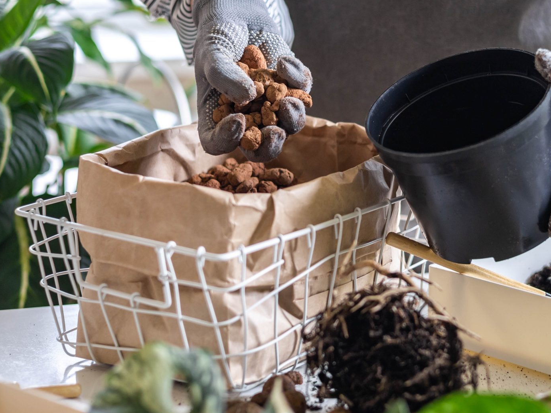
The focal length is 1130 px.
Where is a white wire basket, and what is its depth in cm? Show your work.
Pixel: (218, 327)
Edges: (46, 291), (423, 266)
Size in pixels = √((423 - 46)² + (291 - 266)²) = 378 px
True size ≈ 27.5 cm
Distance = focal length · true size / size in pixels = 1130 · 27.5 / 378 = 82.2 cm
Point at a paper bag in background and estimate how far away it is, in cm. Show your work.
Pixel: (220, 231)
Edges: (89, 280), (389, 197)
Size in pixels = √((389 - 89)² + (280 - 197)²) = 311 px
True size ≈ 22.0 cm
Distance = focal length · true size / size in pixels = 1130 · 22.0 / 311 = 79.9 cm
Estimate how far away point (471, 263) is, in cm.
84.2
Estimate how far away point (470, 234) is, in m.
0.804
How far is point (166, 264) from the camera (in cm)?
76.1
